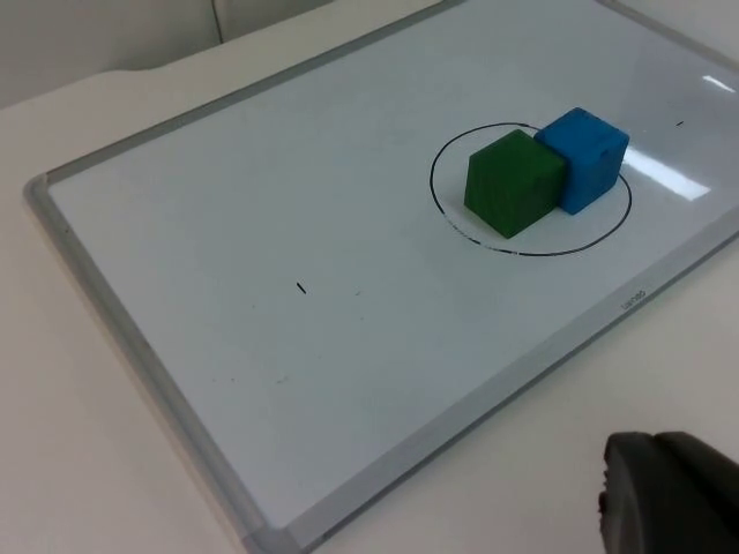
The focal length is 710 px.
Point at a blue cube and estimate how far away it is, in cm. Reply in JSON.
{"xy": [586, 156], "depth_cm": 51.0}
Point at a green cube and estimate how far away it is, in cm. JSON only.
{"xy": [514, 184], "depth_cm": 49.7}
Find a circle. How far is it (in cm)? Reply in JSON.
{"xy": [543, 253], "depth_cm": 51.7}
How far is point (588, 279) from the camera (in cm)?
49.9
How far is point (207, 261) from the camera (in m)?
0.524
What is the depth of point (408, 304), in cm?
49.0
